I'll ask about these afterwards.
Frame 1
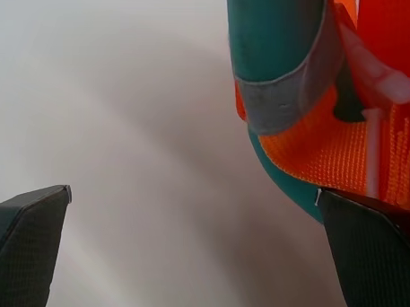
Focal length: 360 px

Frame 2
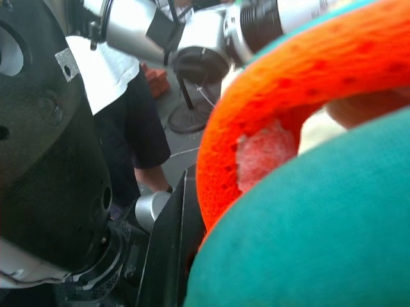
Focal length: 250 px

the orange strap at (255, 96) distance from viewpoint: 54 mm.
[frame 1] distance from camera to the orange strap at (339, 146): 95 mm.
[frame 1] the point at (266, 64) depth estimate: 80 mm.
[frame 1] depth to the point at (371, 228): 76 mm.
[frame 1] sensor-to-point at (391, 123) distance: 90 mm.
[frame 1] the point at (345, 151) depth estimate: 95 mm.
